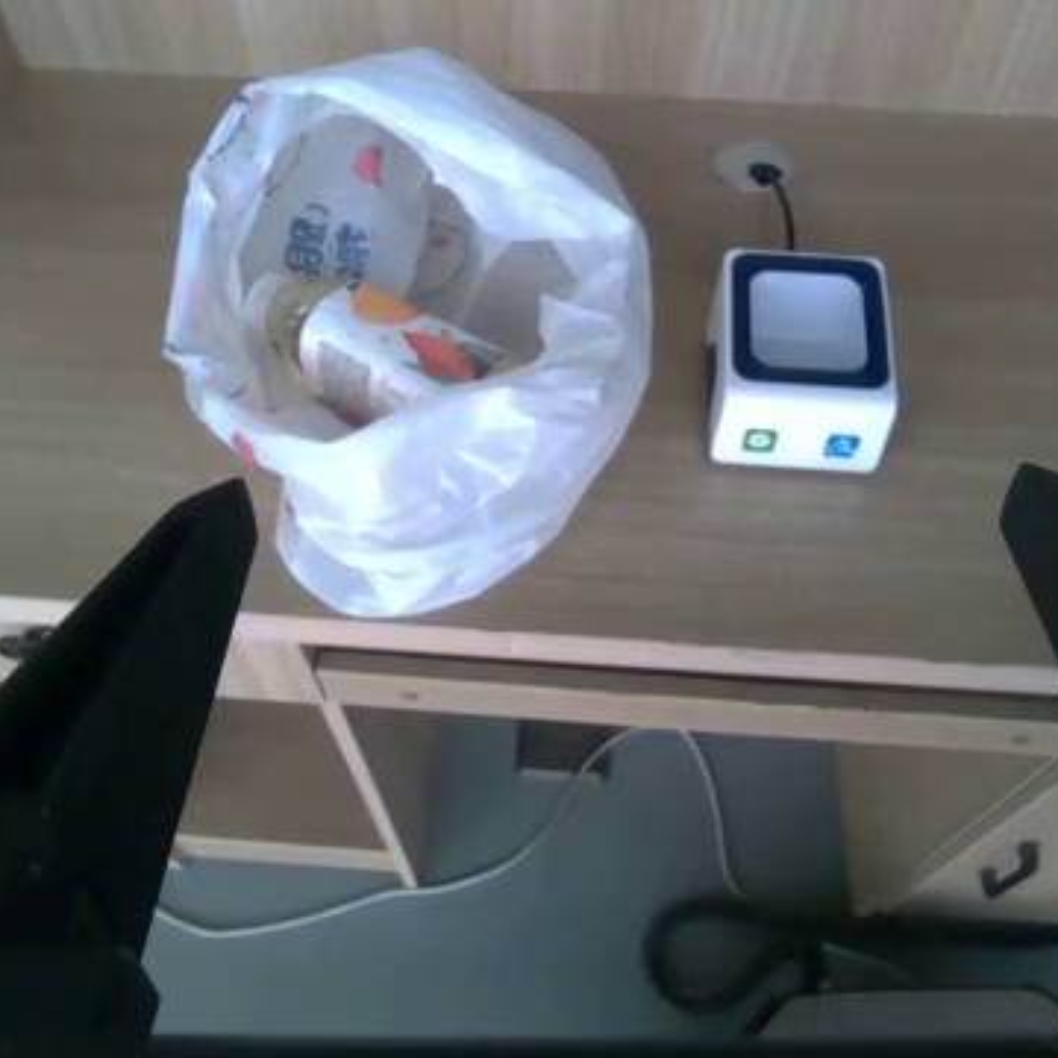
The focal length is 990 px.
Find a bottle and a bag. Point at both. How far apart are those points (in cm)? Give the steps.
Bottle: at (368, 351), depth ≈ 52.3 cm
Bag: at (380, 174), depth ≈ 60.7 cm
Gap in the image plane ≈ 12.7 cm
Depth gap = 60.7 - 52.3 = 8.4 cm
Total distance = √(gap in the image plane² + depth gap²) = √(12.7² + 8.4²) = 15.2 cm
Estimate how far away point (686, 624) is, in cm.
50.2
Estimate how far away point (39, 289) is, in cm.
63.7
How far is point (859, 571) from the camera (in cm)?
52.2
